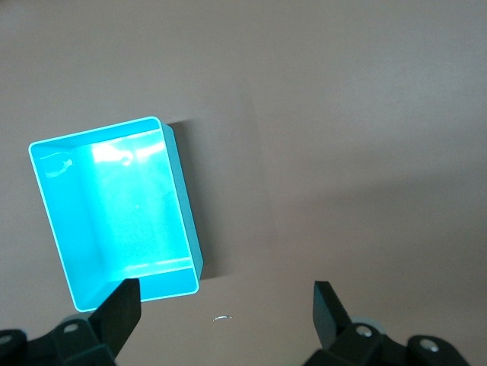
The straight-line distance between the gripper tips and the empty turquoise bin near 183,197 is 42.5cm.
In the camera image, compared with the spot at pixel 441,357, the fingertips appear higher.
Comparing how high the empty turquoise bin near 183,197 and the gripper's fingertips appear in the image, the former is higher.
